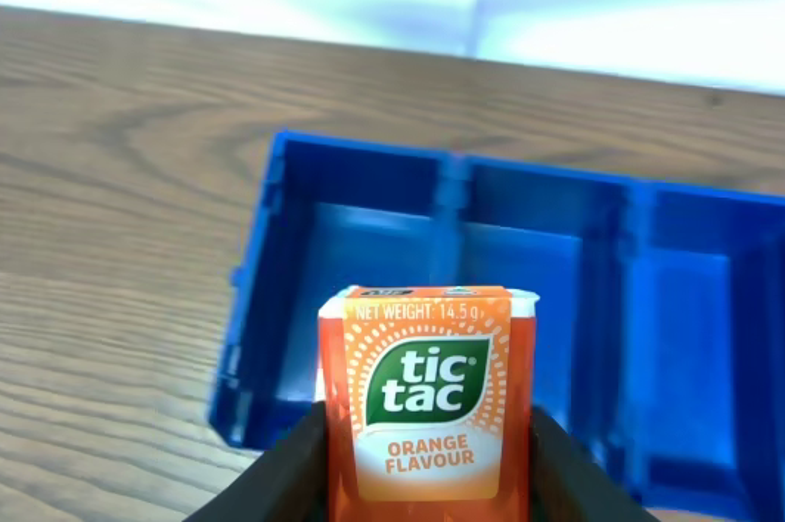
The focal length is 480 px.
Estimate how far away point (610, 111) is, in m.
0.360
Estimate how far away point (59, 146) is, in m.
0.346
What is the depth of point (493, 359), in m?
0.080
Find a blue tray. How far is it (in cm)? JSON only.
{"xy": [680, 272], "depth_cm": 32.0}
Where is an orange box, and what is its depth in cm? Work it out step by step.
Location: (427, 347)
Endpoints: (326, 404), (530, 404)
Size in pixels = 530 − 326 = 204 px
Physical size ≈ 3.5 cm
Depth = focal length × physical size / size in pixels = 480 × 3.5 / 204 = 8.2 cm
